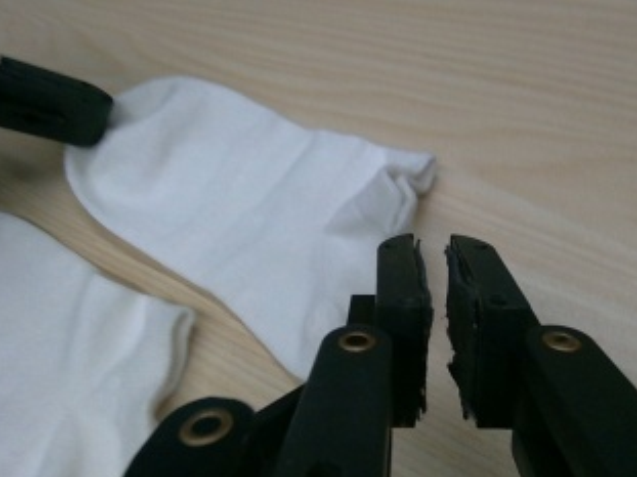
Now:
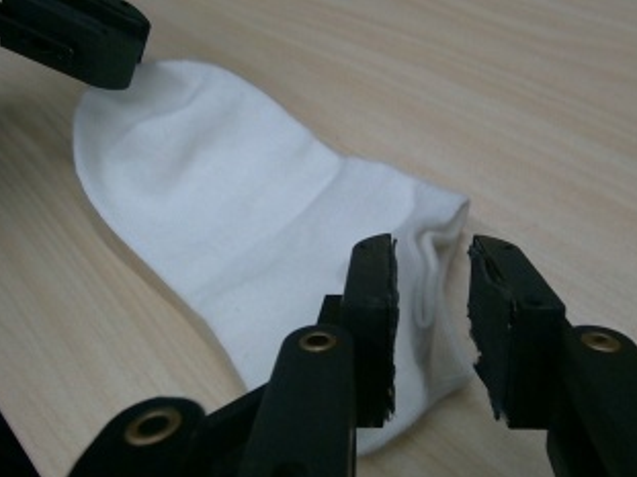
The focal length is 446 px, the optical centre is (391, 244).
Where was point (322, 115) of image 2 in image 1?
[78, 220]
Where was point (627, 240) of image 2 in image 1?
hidden
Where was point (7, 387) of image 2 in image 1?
out of view
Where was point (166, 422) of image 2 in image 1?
on the gripper
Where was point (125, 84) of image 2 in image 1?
moved
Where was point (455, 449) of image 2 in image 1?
out of view
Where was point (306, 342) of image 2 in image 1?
on the gripper
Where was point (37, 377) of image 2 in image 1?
out of view
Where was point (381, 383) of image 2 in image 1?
on the gripper
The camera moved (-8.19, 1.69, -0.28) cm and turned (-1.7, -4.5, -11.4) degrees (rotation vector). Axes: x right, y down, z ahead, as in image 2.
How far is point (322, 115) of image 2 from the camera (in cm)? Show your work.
Match in image 1: (78, 220)
Lens distortion: small
With the camera's turn undone = (78, 220) rotated by (1.7, 4.5, 11.4) degrees = (138, 153)
Disparity in x = 138 − 322 = -184 px
Pixels from centre = 138 − 391 = -253 px
Depth = (focal length × move right − pixels from centre × move ahead) / disparity = (446 × (-8.19) − (-253) × (-0.28)) / (-184) = (-3652.74 − 70.84) / (-184) = -3723.58 / (-184) = 20.2 cm
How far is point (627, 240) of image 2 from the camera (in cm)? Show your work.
Match in image 1: hidden, so can't triangulate
Depth by eye ≈ 15.3 cm
